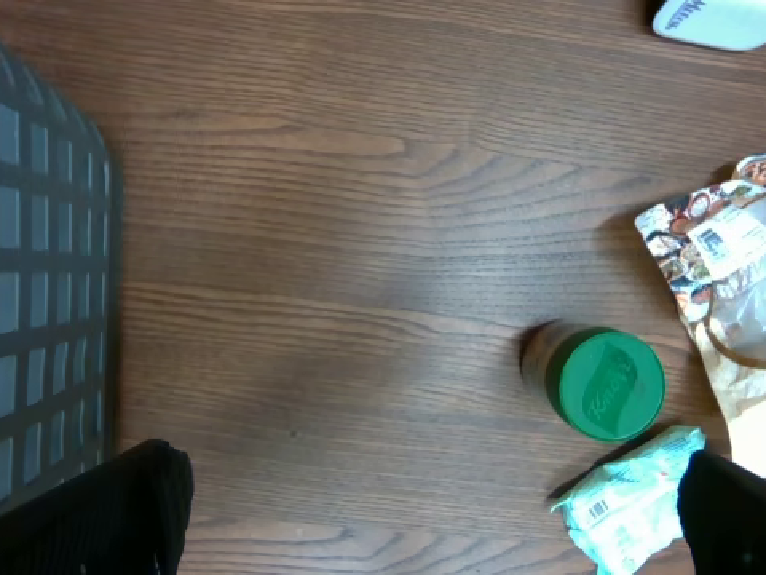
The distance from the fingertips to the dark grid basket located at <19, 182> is 23.2 cm.
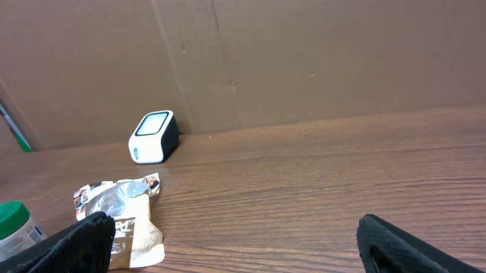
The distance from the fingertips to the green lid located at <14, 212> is 41.4 cm.
